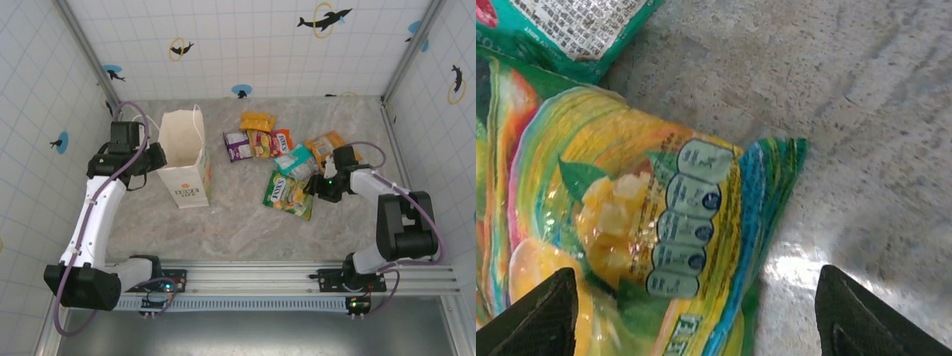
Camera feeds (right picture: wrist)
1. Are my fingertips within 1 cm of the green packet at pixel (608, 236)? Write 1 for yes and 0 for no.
0
